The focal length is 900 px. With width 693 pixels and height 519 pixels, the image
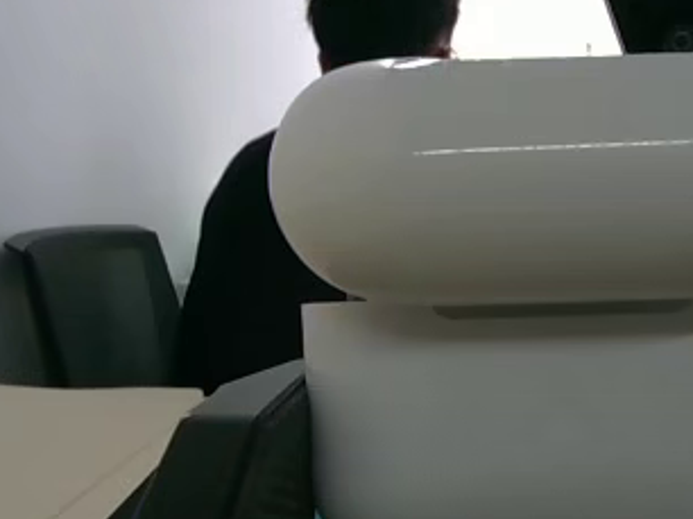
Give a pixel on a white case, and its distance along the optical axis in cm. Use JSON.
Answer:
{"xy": [560, 404], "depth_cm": 8.2}

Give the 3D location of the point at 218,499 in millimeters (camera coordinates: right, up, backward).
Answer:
(-10, -18, -68)

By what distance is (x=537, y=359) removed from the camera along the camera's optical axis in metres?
0.083

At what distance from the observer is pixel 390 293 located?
0.083 meters

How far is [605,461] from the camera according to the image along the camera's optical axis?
8.1 centimetres

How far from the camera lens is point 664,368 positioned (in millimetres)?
81

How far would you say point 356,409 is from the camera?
87mm

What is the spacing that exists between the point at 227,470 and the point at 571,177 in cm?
3.7

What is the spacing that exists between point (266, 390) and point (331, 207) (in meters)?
0.021

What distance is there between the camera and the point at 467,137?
0.076 meters

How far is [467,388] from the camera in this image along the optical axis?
84mm

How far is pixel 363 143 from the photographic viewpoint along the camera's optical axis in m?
0.078

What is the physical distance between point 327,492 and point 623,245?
0.125ft

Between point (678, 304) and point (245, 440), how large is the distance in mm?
42

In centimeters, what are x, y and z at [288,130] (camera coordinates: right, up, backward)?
(-0.5, 1.2, -8.4)
